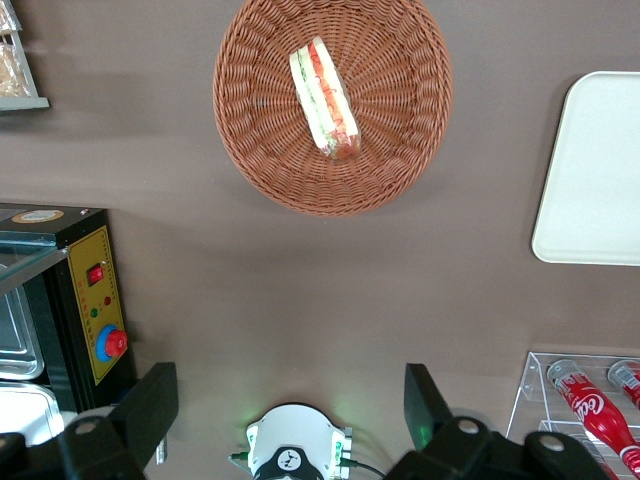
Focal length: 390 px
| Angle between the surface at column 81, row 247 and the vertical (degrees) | 1 |
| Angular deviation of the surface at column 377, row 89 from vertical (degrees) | 89 |
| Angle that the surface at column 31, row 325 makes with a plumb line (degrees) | 64 |
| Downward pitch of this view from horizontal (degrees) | 69 |
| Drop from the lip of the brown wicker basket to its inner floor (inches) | 1.8 |
